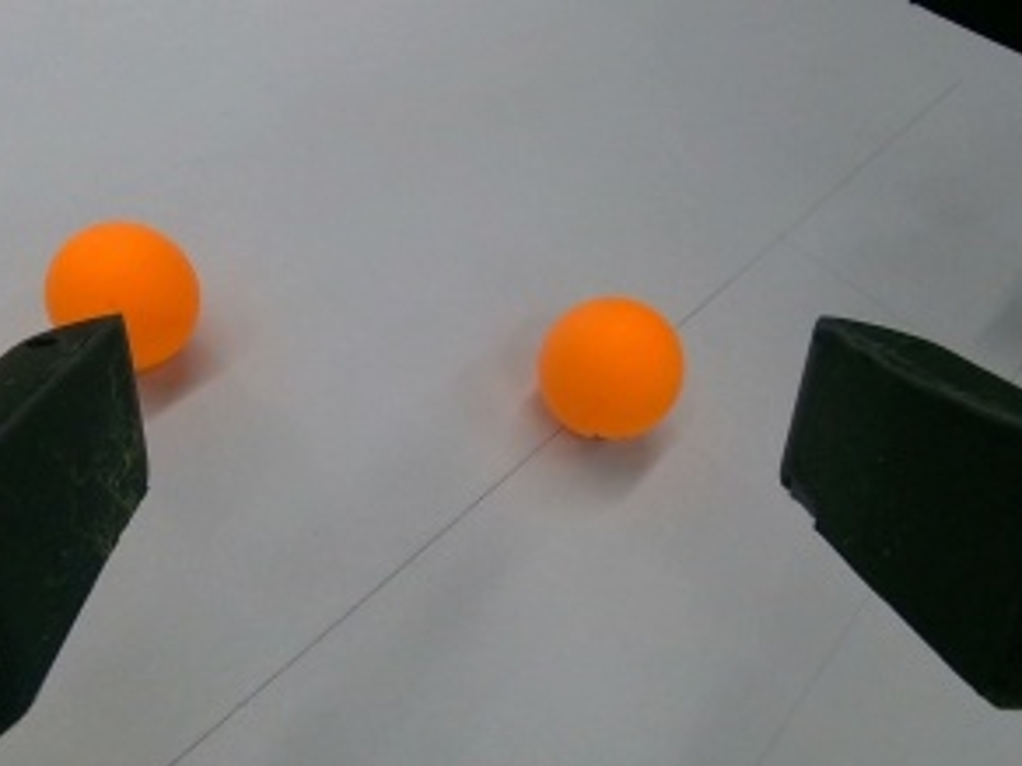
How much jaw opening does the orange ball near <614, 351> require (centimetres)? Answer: 3.8 cm
